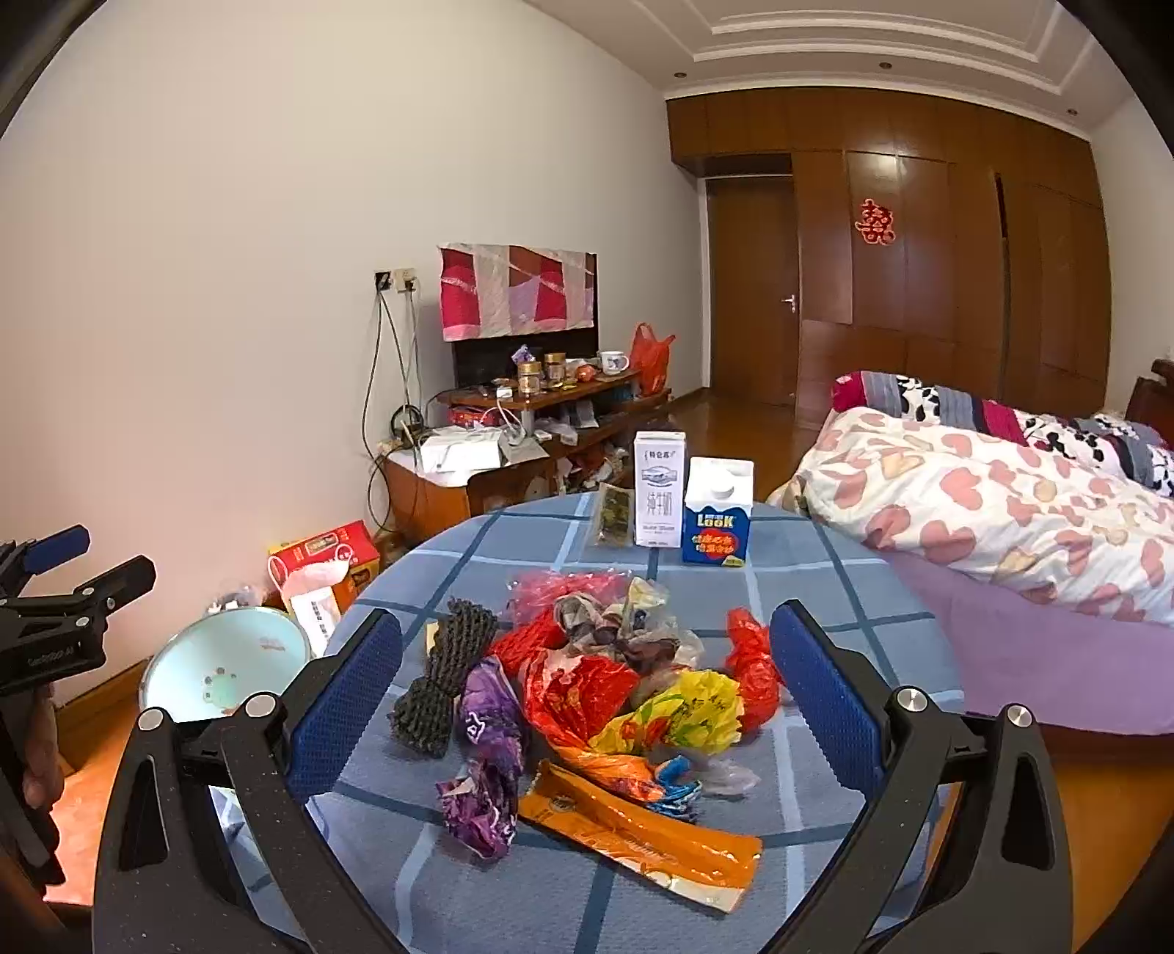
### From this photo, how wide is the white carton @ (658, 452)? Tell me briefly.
The estimated width of the white carton @ (658, 452) is 5.3 cm.

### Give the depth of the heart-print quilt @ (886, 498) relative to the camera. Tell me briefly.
The depth of the heart-print quilt @ (886, 498) is 71.1 cm.

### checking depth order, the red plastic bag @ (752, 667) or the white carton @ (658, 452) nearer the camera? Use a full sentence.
Comparing the red plastic bag @ (752, 667) and the white carton @ (658, 452), the smaller distance from the camera belongs to the red plastic bag.

